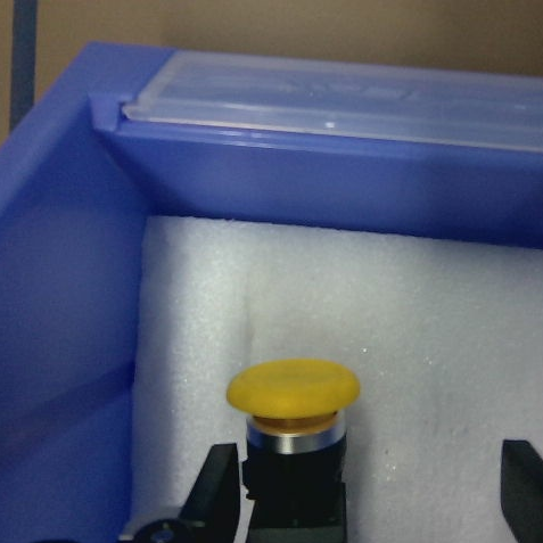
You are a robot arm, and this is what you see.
From the jaws, how far left or right is the blue bin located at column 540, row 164?
A. 5 cm left
B. 5 cm right
Answer: B. 5 cm right
how much further does the gripper need to advance to be level with the white foam
A. 1 cm
B. 2 cm
Answer: B. 2 cm
Sideways distance, fingertips to the yellow button?
A. 2 cm left
B. 2 cm right
Answer: A. 2 cm left
Please state the horizontal and vertical adjustment that aligns the gripper's axis with the white foam.
A. 4 cm left; 3 cm up
B. 4 cm right; 3 cm down
C. 4 cm left; 3 cm down
D. 4 cm right; 3 cm up
Answer: D. 4 cm right; 3 cm up
The yellow button is how far from the camera?
A. 14 cm
B. 28 cm
Answer: A. 14 cm
